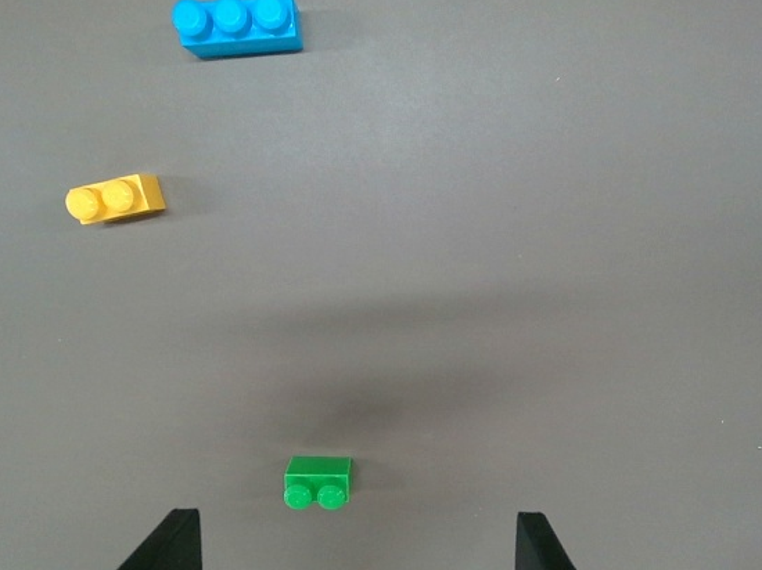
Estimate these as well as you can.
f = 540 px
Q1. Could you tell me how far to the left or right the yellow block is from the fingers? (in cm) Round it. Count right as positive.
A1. -22

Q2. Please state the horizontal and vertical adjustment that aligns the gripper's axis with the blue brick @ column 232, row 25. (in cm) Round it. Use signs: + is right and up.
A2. -12, 27

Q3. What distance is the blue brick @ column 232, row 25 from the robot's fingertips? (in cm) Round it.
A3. 41

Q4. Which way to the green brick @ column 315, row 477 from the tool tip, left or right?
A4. left

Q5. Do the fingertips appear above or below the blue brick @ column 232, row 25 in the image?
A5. below

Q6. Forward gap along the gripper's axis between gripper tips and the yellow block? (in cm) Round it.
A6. 30

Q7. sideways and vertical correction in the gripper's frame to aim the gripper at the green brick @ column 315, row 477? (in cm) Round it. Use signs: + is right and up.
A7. -7, -13

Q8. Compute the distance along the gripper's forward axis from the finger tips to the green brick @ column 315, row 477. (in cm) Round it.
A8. 36

